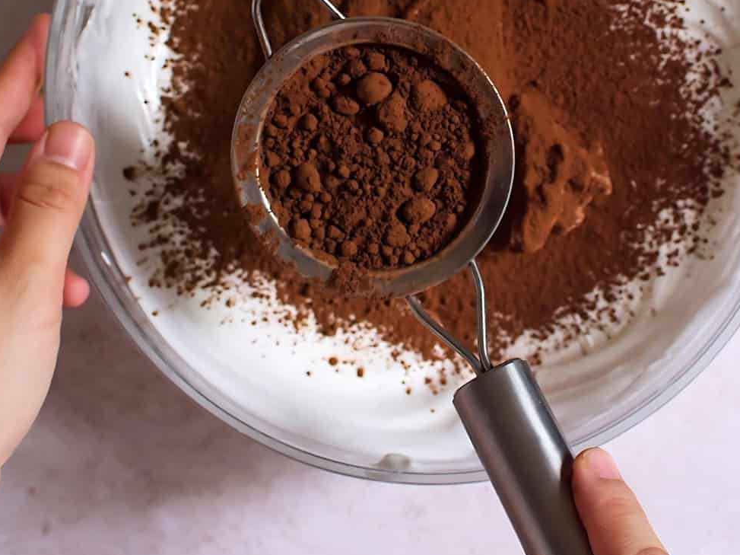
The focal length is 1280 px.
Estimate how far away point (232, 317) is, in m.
0.394
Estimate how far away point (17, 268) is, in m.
0.337
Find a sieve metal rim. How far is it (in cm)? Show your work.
Location: (439, 58)
Edge pixels: (250, 84), (506, 208)
Size in pixels = sqrt((506 - 250)^2 + (208 - 84)^2) = 284 px
Real size ≈ 8.0 cm
Depth = focal length * real size / size in pixels = 1280 * 8.0 / 284 = 36.1 cm
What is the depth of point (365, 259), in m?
0.359
